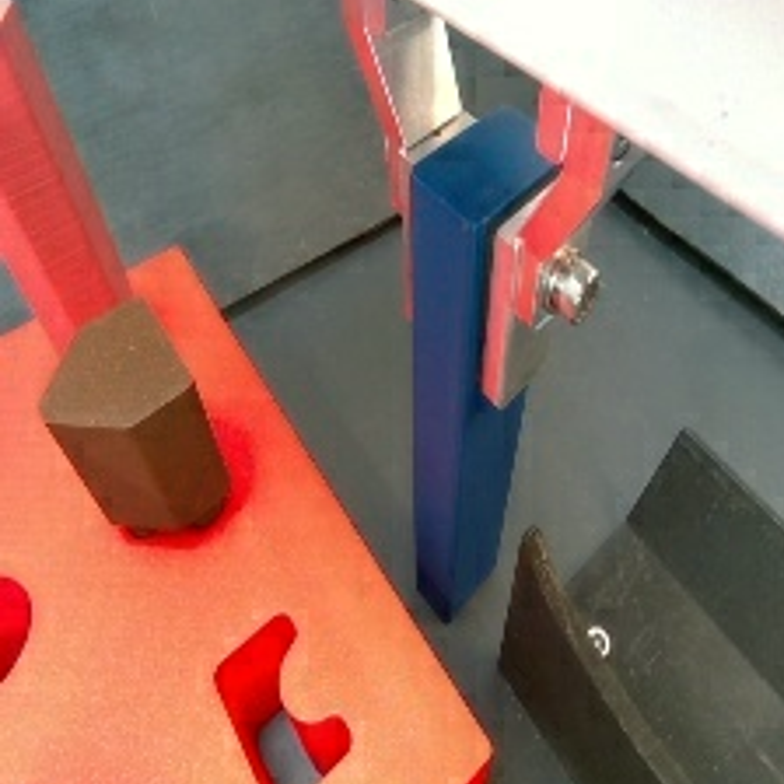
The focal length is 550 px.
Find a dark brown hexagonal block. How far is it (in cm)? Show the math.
Position in the image: (124, 404)
Edge pixels: (76, 466), (199, 392)
Apparent size = sqrt((199 - 76)^2 + (466 - 392)^2) = 144 px
True size: about 4.1 cm
Distance from the camera = focal length * true size / apparent size = 550 * 4.1 / 144 = 15.7 cm
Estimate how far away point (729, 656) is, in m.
0.216
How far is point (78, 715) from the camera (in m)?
0.163
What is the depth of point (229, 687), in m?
0.179
